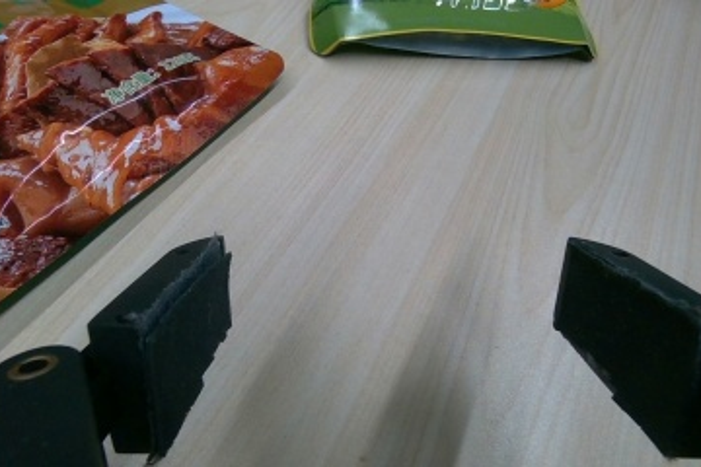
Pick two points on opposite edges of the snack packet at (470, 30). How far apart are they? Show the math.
Physical size ≈ 13.4 cm
Endpoints: (310, 30), (587, 30)
Size in pixels = 587 - 310 = 277 px
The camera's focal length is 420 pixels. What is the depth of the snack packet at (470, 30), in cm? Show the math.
Depth = focal length × physical size / size in pixels = 420 × 13.4 / 277 = 20.3 cm
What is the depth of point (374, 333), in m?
0.130
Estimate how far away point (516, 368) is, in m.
0.128
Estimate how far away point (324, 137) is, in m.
0.168
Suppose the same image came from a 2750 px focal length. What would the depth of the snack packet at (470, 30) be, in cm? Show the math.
Depth = focal length × physical size / size in pixels = 2750 × 13.4 / 277 = 133.0 cm
